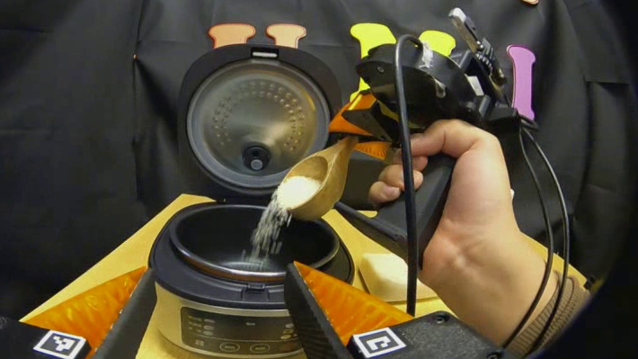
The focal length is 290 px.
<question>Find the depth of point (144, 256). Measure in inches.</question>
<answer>16.1 in</answer>
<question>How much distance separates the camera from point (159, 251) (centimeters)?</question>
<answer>23.2 cm</answer>
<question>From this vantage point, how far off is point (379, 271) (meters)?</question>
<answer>0.440 m</answer>
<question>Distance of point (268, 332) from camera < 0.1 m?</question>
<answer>no</answer>
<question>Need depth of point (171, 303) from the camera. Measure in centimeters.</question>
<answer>19.5 cm</answer>
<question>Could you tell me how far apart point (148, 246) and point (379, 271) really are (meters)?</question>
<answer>0.415 m</answer>
